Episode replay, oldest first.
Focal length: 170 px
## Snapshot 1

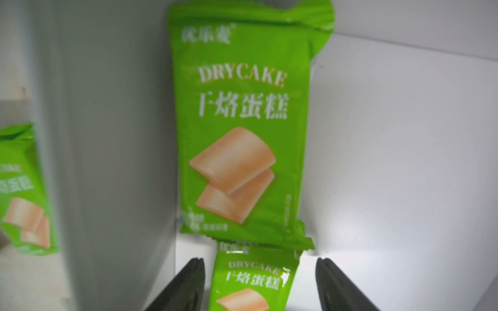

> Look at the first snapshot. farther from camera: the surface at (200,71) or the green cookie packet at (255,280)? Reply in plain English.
The green cookie packet at (255,280) is deeper.
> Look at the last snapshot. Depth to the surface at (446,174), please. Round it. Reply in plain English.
8 centimetres or so.
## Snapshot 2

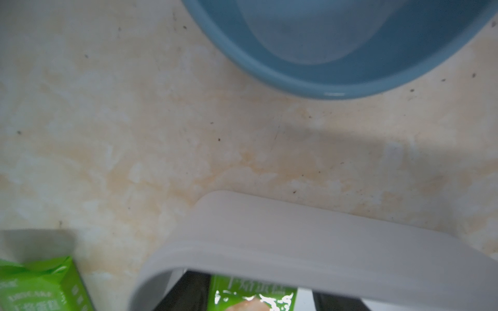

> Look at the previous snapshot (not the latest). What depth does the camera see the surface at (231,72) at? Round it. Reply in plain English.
About 6 centimetres from the camera.
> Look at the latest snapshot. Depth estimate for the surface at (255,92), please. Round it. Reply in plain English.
About 9 centimetres from the camera.
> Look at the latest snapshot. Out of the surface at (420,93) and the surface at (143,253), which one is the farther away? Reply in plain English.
The surface at (143,253), I'd say.
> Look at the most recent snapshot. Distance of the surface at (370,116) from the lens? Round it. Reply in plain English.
9 centimetres.
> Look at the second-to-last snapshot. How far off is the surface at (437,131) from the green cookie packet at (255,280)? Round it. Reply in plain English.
Best guess: 11 centimetres.
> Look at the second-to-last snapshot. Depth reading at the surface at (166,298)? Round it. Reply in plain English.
About 6 centimetres.
